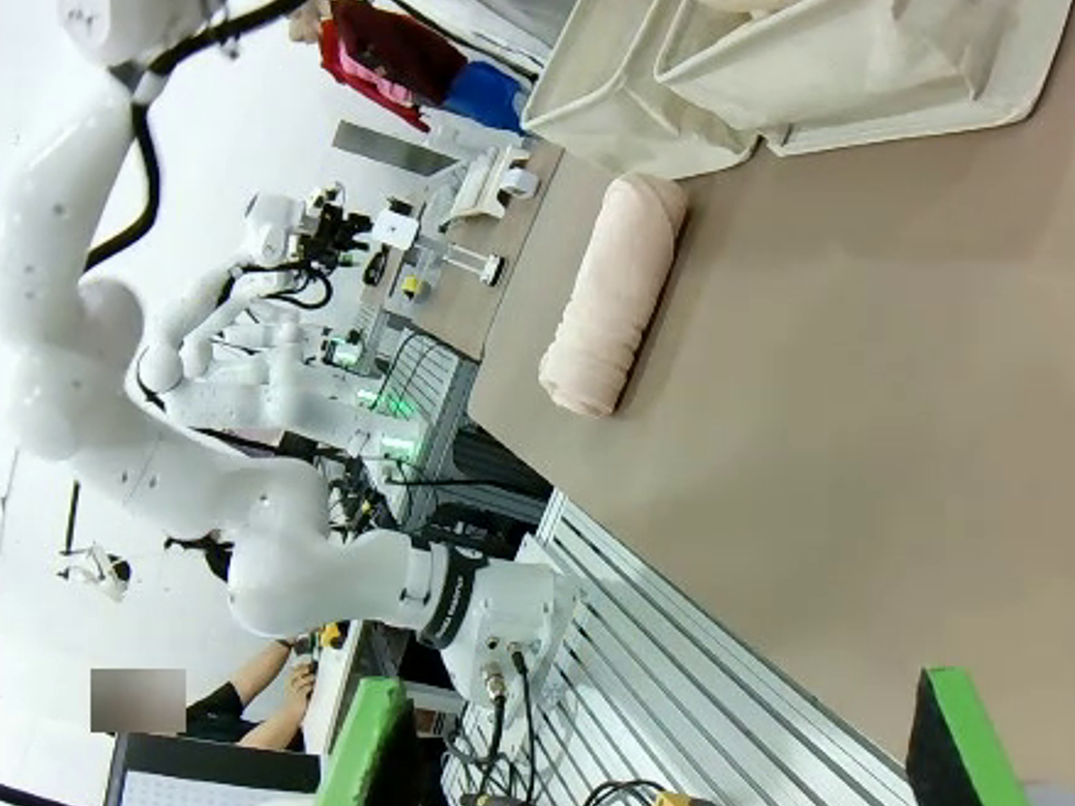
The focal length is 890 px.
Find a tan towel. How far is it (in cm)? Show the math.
Location: (586, 363)
Opposite edges: (569, 410), (657, 179)
Size in the image = √((657 - 569)² + (410 - 179)²) = 247 px
True size ≈ 21.5 cm
Distance from the camera = focal length · true size / size in the image = 890 · 21.5 / 247 = 77.5 cm
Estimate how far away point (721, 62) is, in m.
0.522
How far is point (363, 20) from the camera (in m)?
3.086
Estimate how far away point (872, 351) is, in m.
0.501
